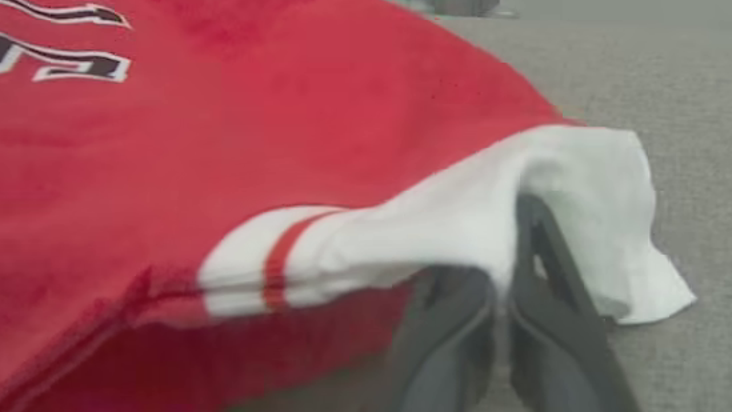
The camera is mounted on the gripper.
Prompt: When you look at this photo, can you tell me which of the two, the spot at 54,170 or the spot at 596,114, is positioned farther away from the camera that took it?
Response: The spot at 596,114.

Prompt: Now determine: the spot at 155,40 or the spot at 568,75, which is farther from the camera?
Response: The spot at 568,75.

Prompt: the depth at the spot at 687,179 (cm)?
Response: 21.3 cm.

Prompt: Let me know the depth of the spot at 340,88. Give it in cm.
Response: 20.9 cm.

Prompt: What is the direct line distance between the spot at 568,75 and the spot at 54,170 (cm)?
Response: 20.5 cm.

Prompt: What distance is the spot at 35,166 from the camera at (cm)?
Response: 14.7 cm.

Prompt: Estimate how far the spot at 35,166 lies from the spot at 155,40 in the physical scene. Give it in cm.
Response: 7.5 cm.

